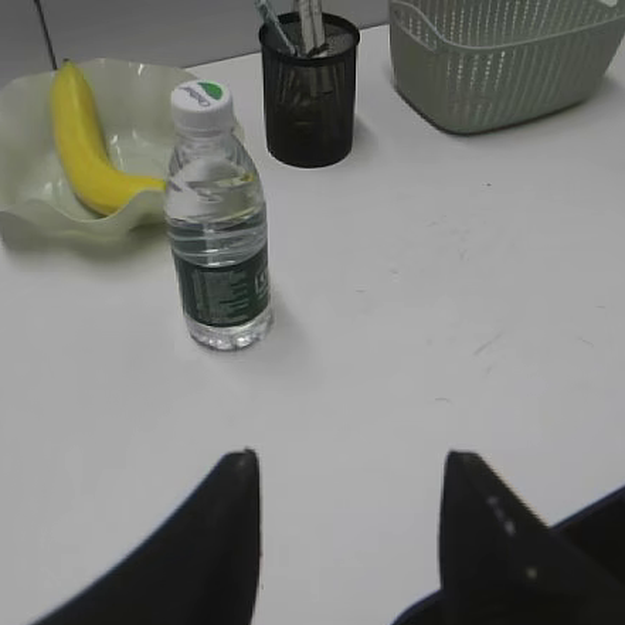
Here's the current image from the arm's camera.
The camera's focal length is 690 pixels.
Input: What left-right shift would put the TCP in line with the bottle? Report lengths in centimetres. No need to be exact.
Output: Left: 7 cm.
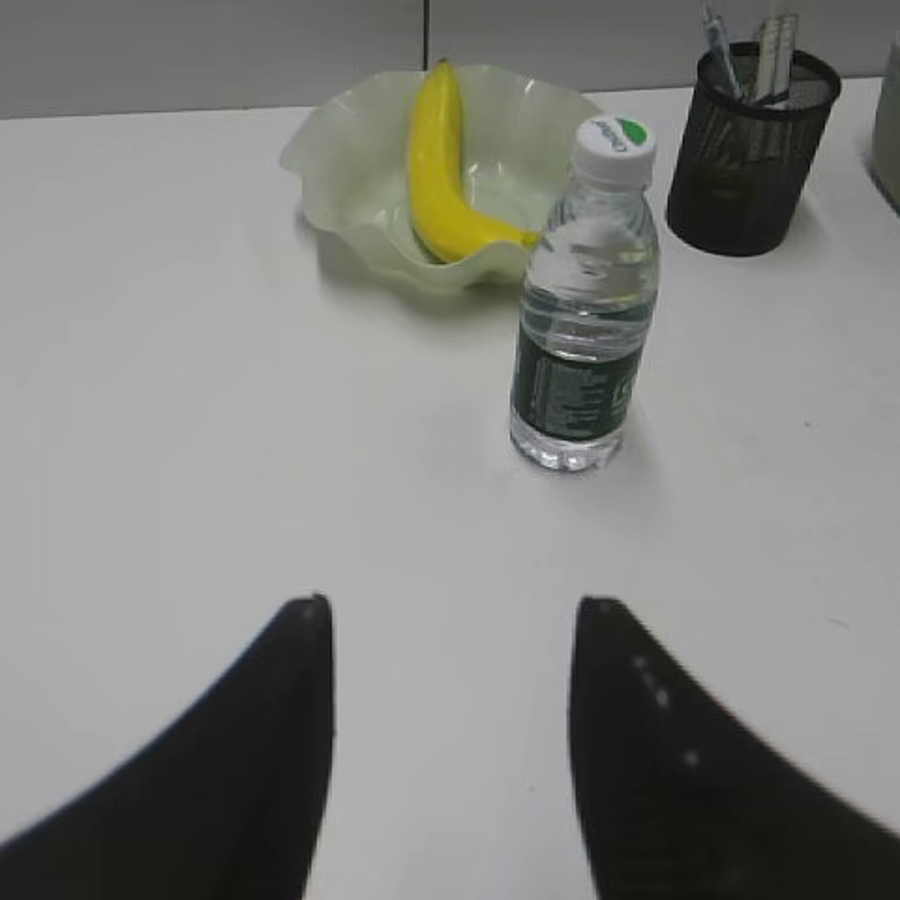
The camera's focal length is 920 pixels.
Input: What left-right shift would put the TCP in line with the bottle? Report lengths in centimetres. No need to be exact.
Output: Right: 6 cm.
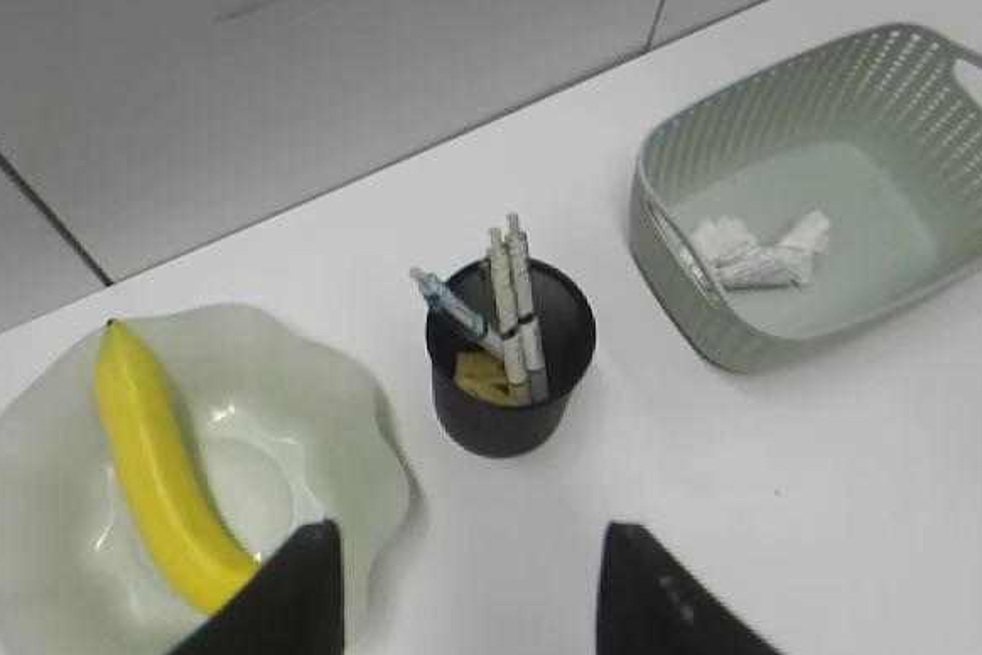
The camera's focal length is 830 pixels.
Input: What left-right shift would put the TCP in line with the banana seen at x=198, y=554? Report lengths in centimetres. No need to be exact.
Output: Left: 13 cm.
